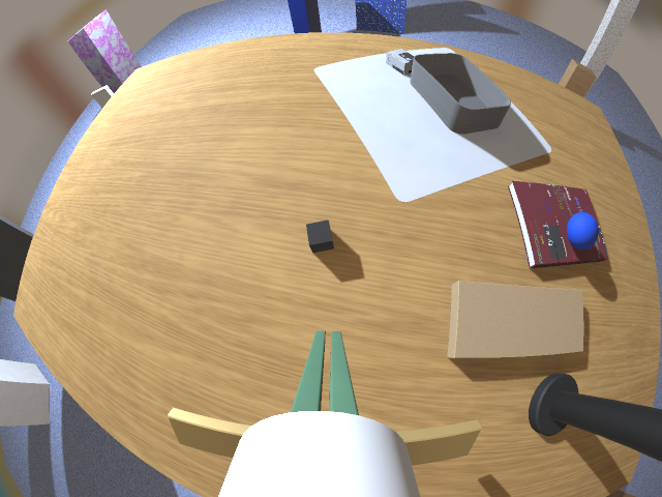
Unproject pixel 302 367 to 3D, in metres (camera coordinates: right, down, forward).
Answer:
(-0.034, 0.140, 0.285)

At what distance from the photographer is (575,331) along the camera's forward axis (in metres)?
0.23

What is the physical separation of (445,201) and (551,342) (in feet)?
0.82

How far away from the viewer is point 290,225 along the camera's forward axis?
34.9cm

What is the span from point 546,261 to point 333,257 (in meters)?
0.31

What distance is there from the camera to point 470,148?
0.37 metres

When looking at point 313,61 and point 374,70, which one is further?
point 313,61

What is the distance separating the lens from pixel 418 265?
31.4 centimetres

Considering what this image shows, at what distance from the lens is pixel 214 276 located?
1.093ft

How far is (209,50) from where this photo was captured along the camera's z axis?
0.60 m

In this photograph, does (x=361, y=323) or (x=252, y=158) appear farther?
(x=252, y=158)

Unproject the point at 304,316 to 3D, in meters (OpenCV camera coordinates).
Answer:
(-0.032, 0.082, 0.306)

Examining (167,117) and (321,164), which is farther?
(167,117)

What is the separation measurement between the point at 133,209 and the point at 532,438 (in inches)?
29.88

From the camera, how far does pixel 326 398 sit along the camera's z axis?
270mm

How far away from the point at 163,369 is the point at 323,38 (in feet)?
2.64

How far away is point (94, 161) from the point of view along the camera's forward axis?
1.581ft

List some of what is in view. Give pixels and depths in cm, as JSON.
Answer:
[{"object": "block", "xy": [320, 236], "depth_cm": 30.9}, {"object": "ball", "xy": [582, 231], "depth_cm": 24.3}, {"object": "bin", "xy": [462, 89], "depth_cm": 42.3}, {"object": "box", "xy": [514, 321], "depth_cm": 25.3}, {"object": "book", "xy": [549, 224], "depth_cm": 29.7}]
